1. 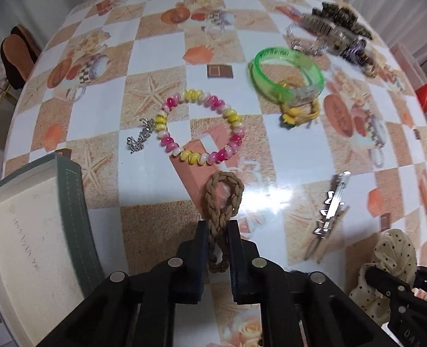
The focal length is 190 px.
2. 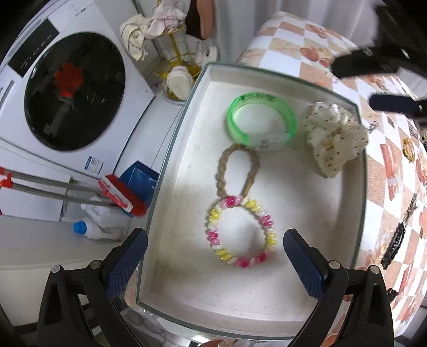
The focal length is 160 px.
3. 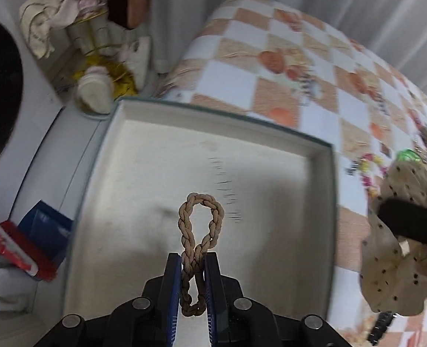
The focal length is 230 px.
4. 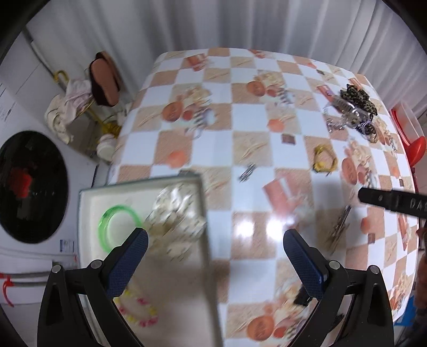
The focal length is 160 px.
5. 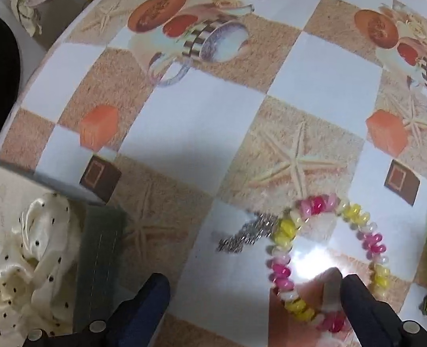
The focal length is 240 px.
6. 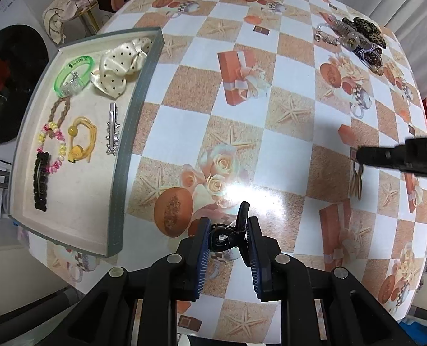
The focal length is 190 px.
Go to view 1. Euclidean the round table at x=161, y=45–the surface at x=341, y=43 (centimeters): 24.4
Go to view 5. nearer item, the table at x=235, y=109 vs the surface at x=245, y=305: surface at x=245, y=305
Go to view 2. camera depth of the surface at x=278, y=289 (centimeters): 14.2
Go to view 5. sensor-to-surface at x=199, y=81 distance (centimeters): 14.2
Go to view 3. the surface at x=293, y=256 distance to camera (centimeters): 19.4
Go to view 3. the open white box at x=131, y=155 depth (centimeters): 20.5
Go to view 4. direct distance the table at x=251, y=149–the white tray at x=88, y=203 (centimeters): 29.4
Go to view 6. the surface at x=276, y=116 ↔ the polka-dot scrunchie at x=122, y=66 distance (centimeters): 19.9
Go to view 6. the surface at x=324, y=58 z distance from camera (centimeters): 24.1
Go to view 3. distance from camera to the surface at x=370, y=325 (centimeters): 18.0
